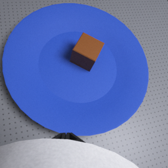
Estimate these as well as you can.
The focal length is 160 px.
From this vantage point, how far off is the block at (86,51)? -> About 258 mm.
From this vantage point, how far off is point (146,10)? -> About 392 mm.
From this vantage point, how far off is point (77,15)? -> About 322 mm.
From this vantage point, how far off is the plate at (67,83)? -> About 277 mm.
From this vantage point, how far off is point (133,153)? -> About 262 mm.
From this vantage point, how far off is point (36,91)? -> About 254 mm.
